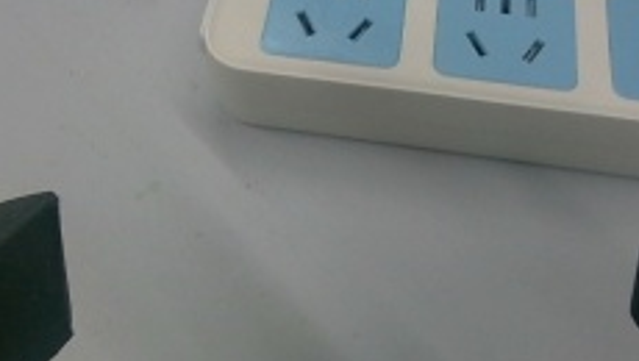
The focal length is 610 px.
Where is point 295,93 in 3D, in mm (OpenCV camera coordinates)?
(-6, -22, 150)

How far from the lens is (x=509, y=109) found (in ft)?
0.470

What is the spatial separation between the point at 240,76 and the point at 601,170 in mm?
98

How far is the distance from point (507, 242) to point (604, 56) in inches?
2.01

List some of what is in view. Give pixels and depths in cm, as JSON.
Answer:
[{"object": "power strip", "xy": [543, 34], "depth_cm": 14.9}]

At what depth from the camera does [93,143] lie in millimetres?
168

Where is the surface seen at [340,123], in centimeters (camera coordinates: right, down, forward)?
(0.5, -1.5, 16.0)

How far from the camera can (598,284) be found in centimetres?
15.3

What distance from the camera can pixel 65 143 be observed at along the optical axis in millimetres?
168

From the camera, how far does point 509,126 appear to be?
0.150 metres

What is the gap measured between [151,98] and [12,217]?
0.100 m

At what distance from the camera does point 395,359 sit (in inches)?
5.68

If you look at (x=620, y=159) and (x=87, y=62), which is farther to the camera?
(x=87, y=62)

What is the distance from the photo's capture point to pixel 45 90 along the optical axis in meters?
0.175

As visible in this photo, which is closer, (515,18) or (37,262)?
(37,262)

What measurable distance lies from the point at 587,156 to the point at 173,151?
110mm

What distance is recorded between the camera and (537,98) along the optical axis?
0.141m

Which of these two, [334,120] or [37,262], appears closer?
[37,262]
